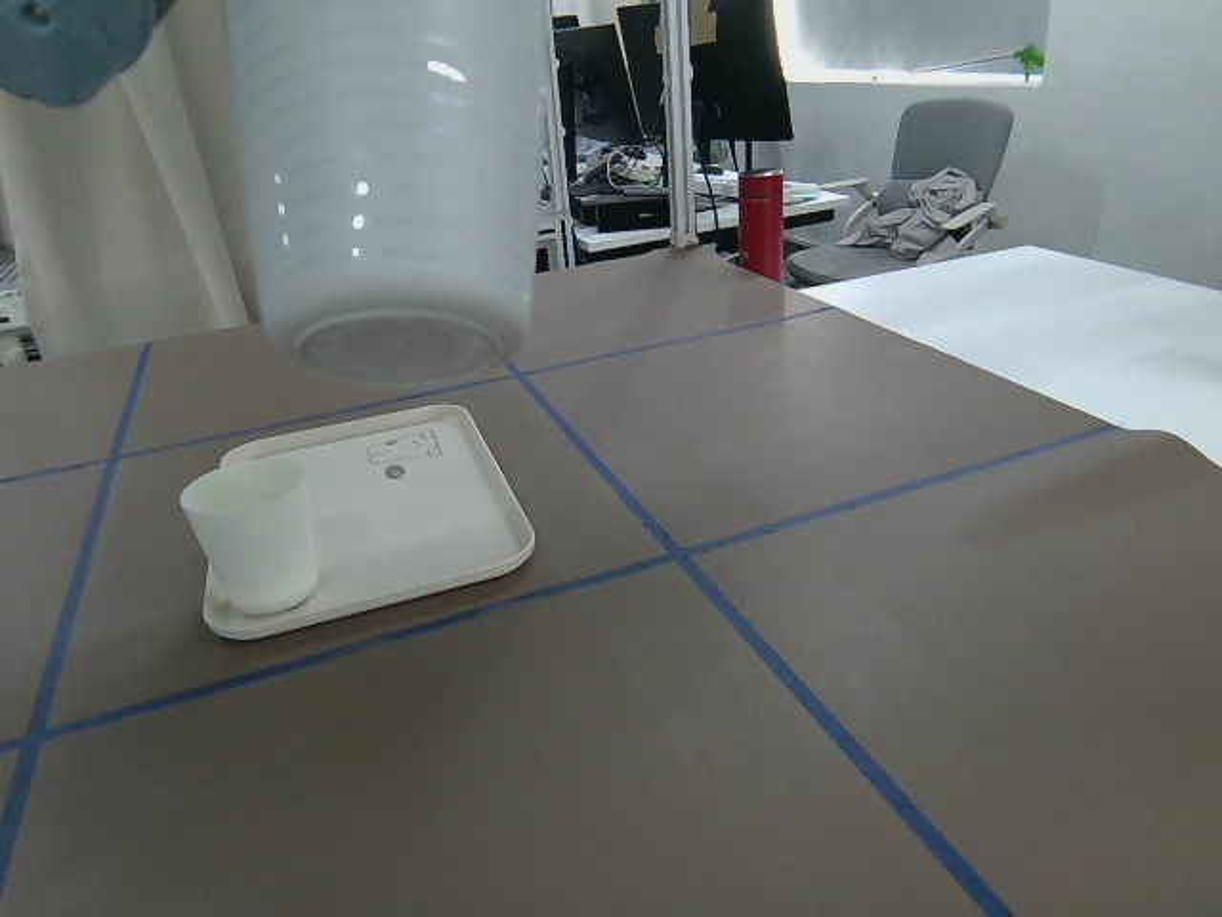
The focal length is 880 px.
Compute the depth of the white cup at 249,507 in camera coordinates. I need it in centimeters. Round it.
58 centimeters

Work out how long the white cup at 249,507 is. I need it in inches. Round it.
4 inches

